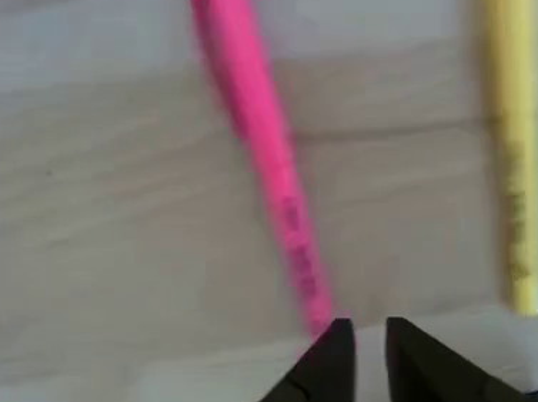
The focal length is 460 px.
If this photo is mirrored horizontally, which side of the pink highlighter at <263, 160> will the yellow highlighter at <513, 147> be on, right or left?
left
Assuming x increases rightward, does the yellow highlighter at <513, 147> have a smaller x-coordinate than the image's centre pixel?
no
